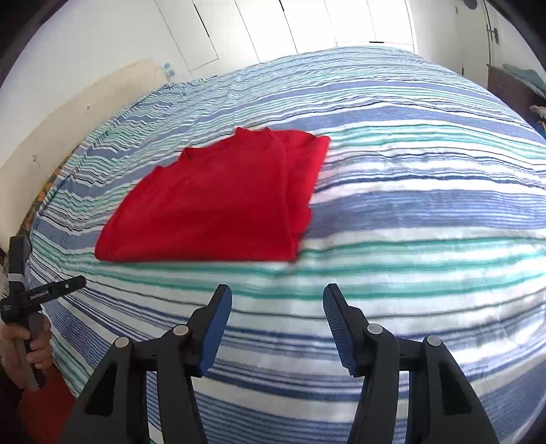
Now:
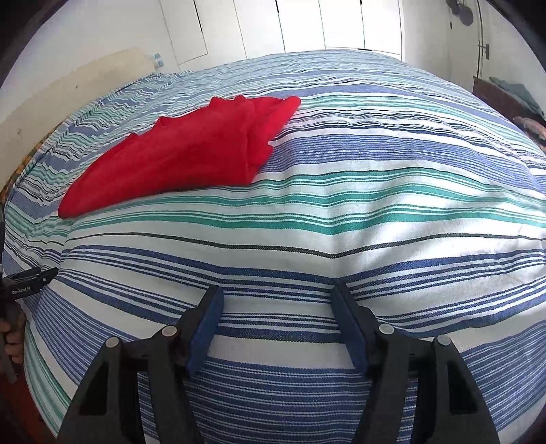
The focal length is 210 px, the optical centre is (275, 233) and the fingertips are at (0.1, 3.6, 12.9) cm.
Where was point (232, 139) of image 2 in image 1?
[271, 201]
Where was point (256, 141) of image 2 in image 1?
[295, 203]
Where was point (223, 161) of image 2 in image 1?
[266, 229]
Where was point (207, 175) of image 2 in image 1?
[251, 244]
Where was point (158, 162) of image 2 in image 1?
[195, 219]
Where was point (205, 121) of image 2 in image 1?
[236, 166]
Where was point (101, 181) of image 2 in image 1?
[137, 229]
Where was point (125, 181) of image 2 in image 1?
[163, 238]
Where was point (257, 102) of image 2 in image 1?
[286, 139]
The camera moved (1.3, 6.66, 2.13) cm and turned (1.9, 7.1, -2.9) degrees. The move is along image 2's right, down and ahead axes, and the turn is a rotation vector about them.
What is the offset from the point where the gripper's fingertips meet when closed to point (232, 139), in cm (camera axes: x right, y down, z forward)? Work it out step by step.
Same point in image 1: (271, 201)
Lens distortion: too large to triangulate
Depth by eye: about 16.6 cm
Right of the camera: about -3.7 cm
Down from the camera: about -8.1 cm
From the fingertips = (right, down, depth) - fingertips = (-3.7, -8.1, 16.6) - (0.1, 3.6, 12.9) = (-3.8, -11.7, 3.7) cm
Would the fingertips close on that exact spot? no
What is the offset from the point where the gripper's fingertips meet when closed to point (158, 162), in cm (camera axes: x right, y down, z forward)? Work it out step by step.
Same point in image 1: (195, 219)
Lens distortion: too large to triangulate
Depth by eye: about 17.7 cm
Right of the camera: about -11.6 cm
Down from the camera: about -7.1 cm
From the fingertips = (right, down, depth) - fingertips = (-11.6, -7.1, 17.7) - (0.1, 3.6, 12.9) = (-11.7, -10.7, 4.8) cm
Would the fingertips close on that exact spot? no
